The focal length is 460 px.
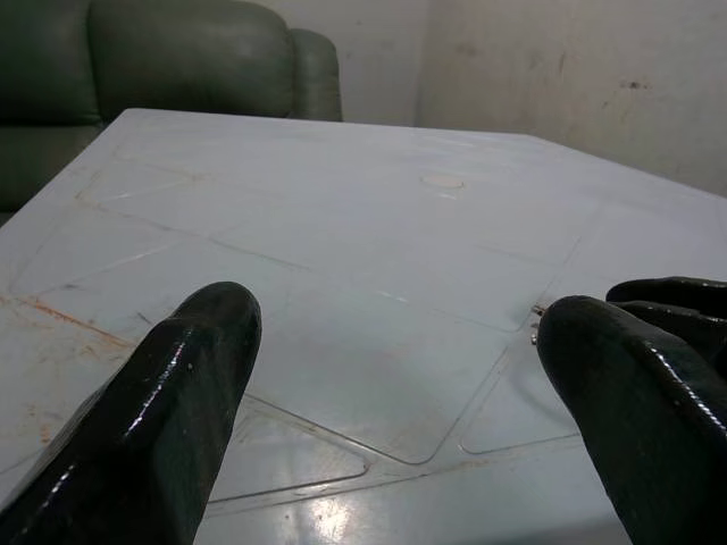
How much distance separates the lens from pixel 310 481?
0.158 metres

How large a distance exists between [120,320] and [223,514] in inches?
5.02

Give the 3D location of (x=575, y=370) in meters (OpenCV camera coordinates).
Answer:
(0.040, 0.019, 0.089)

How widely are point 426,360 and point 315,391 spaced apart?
0.190ft

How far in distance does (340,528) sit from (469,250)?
0.813 feet

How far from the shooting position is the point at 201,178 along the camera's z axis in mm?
456

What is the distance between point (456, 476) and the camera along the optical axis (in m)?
0.165

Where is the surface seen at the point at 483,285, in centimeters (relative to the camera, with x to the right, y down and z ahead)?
(7.5, 0.9, 30.4)

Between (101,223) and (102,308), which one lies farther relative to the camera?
(101,223)

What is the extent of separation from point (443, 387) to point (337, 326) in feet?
0.216

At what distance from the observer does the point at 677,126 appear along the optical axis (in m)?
0.853

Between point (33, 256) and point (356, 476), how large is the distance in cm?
24.6

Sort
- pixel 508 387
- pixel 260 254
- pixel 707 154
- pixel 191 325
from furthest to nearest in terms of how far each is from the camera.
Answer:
pixel 707 154, pixel 260 254, pixel 508 387, pixel 191 325

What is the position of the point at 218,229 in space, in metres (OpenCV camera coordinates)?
(-0.112, -0.031, 0.344)

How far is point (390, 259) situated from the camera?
32.5 centimetres

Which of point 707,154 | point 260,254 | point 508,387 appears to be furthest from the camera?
point 707,154

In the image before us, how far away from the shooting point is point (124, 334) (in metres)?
0.219

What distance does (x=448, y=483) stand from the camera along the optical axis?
0.531 feet

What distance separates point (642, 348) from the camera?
0.236 feet

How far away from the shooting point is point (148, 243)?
1.024 feet

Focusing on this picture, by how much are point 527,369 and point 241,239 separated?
0.212 m

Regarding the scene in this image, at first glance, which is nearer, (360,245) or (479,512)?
(479,512)

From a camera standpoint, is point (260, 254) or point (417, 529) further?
point (260, 254)
